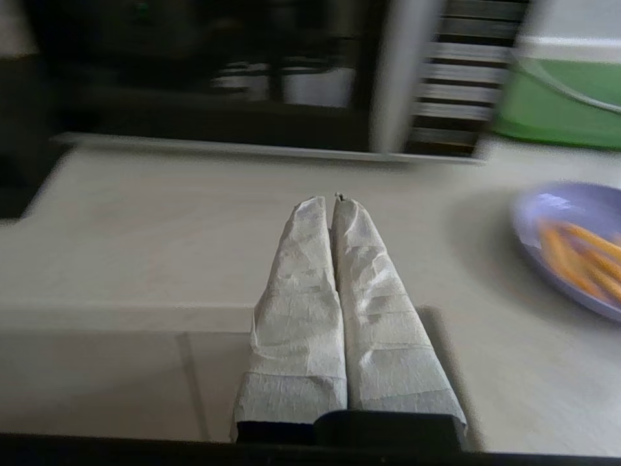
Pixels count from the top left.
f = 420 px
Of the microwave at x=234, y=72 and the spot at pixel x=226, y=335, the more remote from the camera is the microwave at x=234, y=72.
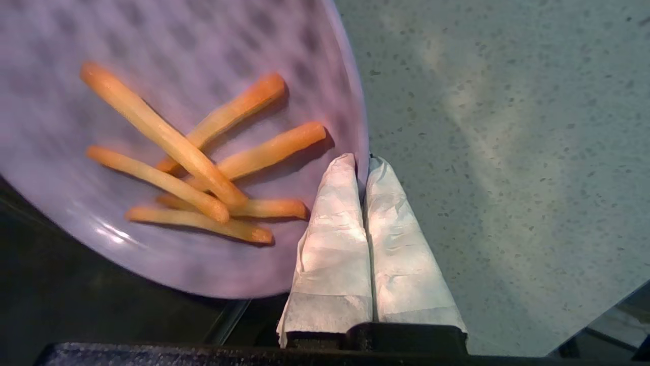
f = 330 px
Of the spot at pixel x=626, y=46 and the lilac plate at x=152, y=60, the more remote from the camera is the lilac plate at x=152, y=60.
